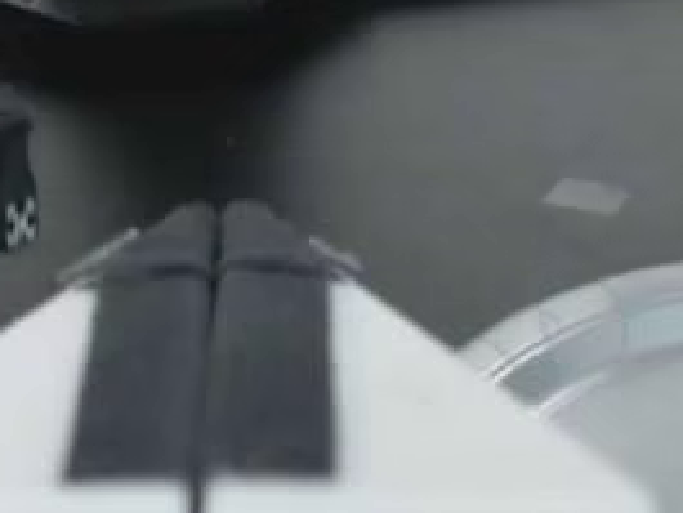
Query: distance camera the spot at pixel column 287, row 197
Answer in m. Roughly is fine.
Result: It's roughly 0.66 meters from the lens.
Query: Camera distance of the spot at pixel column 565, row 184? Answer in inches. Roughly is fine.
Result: The spot at pixel column 565, row 184 sits about 26 inches away.
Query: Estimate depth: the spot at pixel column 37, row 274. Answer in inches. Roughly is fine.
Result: Somewhere near 25 inches.
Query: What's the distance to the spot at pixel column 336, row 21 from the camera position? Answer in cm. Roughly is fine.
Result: That's 80 centimeters.
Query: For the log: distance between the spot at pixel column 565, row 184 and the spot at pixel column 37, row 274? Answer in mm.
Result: ~210 millimeters
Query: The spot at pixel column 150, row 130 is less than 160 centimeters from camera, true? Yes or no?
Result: yes
